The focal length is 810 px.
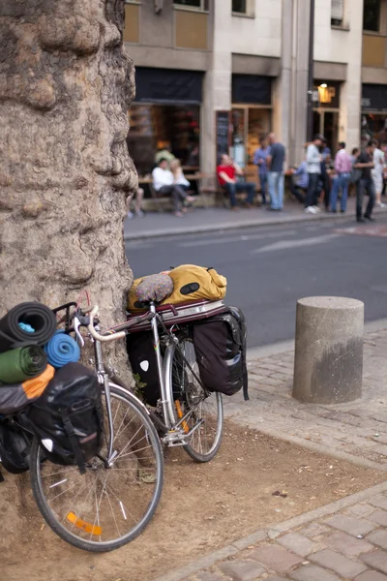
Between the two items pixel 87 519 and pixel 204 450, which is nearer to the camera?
pixel 87 519

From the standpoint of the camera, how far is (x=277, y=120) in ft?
85.8

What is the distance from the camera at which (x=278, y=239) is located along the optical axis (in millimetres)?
16359

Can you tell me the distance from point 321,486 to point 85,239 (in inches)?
73.7

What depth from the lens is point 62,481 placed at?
385cm

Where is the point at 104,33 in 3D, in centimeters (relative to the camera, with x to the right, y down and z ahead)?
(-46, -133, 420)

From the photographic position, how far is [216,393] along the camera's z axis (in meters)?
4.96

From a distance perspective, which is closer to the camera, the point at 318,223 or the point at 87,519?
the point at 87,519

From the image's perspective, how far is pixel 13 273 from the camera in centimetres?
406

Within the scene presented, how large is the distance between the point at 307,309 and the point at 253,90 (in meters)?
20.5

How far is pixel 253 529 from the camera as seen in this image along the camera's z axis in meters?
3.97

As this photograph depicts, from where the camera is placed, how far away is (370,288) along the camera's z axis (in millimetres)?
10922

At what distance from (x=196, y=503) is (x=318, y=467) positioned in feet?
2.83

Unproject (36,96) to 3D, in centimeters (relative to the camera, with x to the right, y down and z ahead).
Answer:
(-77, -95, 395)

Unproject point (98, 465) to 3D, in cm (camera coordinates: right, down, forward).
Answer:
(-47, 85, 396)

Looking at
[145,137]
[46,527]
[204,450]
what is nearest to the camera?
[46,527]

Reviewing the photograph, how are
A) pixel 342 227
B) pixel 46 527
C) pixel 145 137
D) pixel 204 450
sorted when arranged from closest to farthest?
pixel 46 527 < pixel 204 450 < pixel 342 227 < pixel 145 137

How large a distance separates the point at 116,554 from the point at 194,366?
4.28ft

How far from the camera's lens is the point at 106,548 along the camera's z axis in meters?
3.69

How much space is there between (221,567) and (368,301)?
6904 mm

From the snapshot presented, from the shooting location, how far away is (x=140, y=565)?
3652mm

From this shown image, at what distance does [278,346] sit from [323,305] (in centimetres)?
194

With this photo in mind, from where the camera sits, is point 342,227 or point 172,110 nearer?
point 342,227
